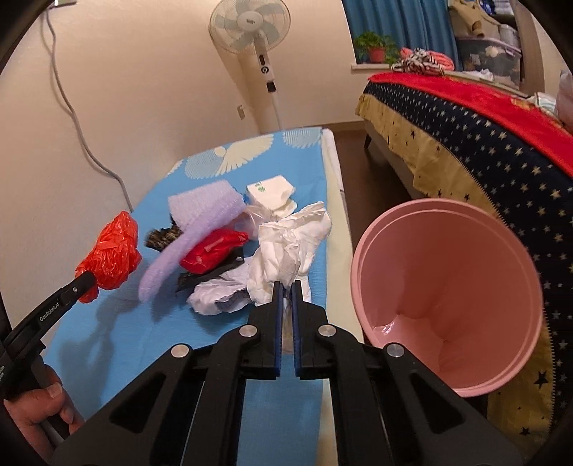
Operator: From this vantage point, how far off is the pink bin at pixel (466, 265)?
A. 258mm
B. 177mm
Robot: A
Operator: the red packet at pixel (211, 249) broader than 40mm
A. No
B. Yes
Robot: A
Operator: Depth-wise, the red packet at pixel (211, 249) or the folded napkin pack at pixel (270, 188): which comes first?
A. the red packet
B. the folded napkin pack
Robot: A
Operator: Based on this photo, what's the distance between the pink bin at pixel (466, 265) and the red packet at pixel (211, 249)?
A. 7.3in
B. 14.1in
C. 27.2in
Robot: B
